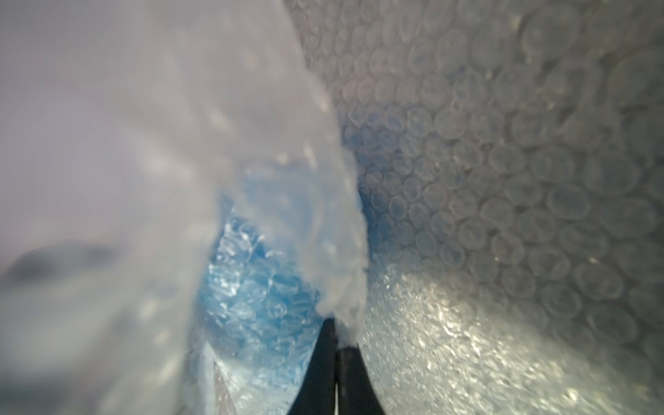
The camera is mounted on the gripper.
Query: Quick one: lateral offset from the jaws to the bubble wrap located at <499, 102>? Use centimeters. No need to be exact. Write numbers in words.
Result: Five centimetres right.
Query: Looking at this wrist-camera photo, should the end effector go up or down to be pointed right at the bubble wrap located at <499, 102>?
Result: Up.
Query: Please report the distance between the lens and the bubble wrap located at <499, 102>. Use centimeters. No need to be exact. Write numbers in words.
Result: Seven centimetres.
